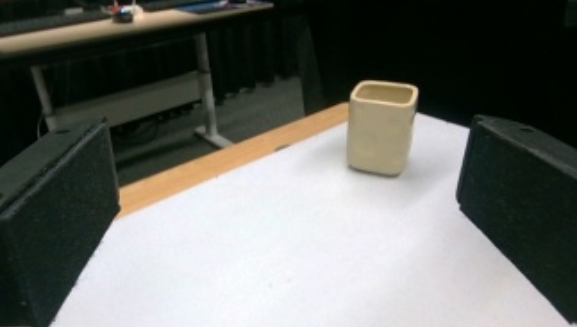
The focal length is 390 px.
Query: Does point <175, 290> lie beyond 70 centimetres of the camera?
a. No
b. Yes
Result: a
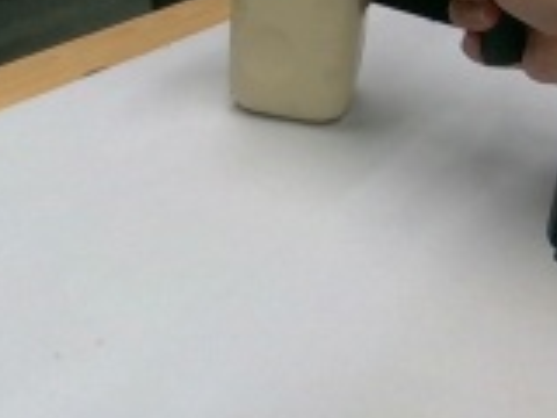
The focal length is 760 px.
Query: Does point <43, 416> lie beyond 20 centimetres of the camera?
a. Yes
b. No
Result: a
